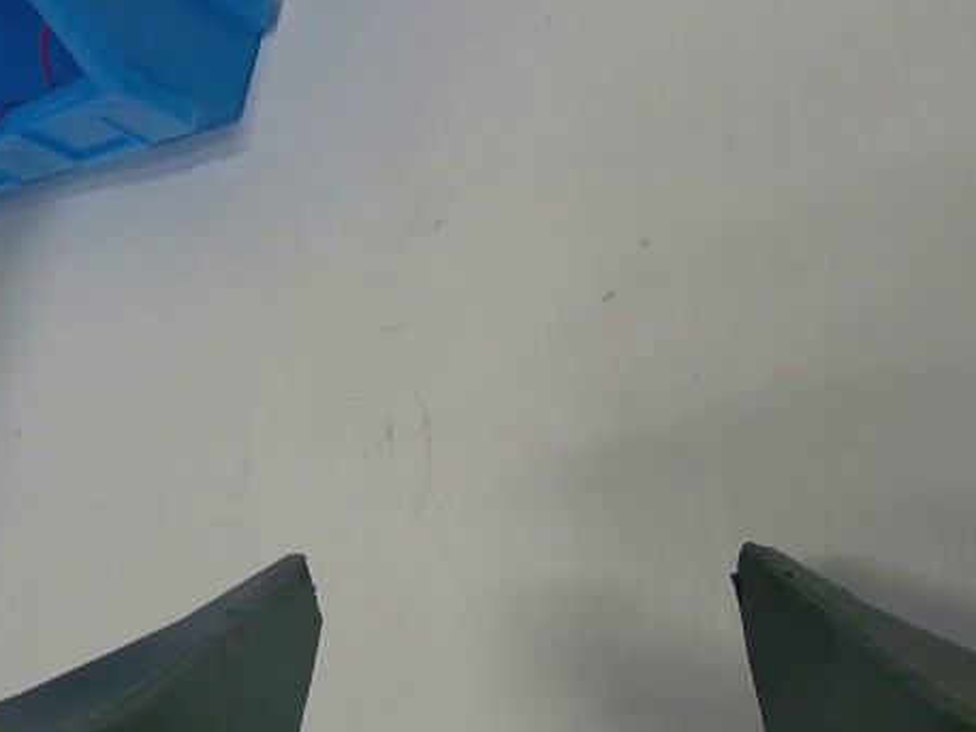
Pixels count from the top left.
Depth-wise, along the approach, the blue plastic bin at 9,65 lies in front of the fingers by 0.330 metres.
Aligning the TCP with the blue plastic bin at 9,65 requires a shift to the left.
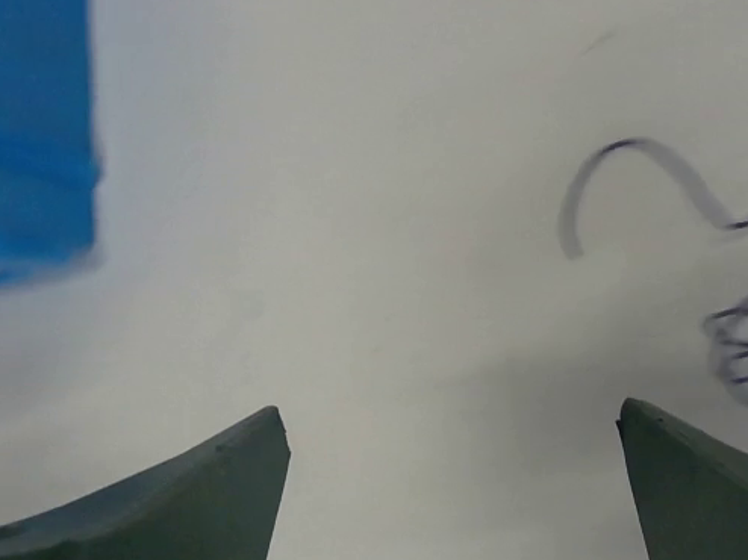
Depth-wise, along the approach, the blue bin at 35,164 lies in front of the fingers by 0.217 metres.
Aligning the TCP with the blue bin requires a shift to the left.
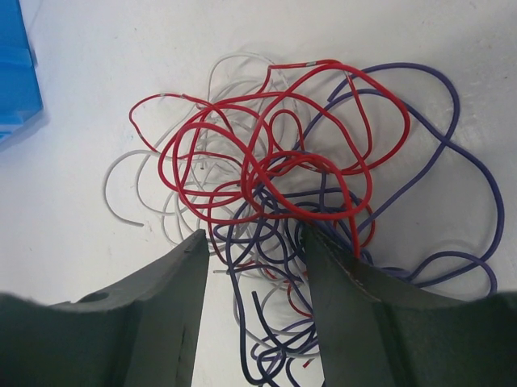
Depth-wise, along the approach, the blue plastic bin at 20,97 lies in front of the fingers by 0.176 metres.
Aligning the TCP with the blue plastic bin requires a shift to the left.
